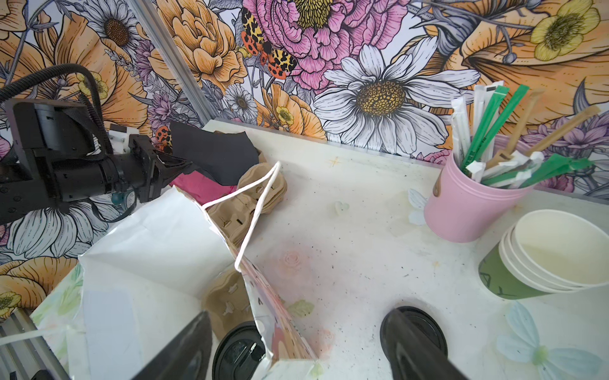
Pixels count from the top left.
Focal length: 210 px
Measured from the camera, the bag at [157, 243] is 27.0 centimeters away.
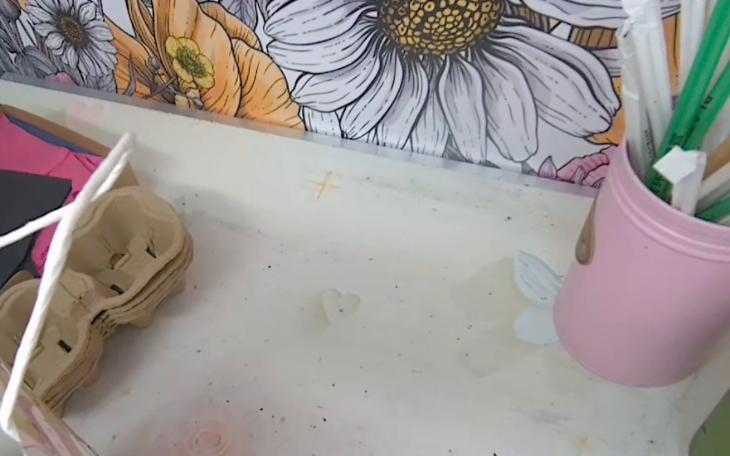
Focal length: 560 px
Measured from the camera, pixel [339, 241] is 52.6 centimeters away.
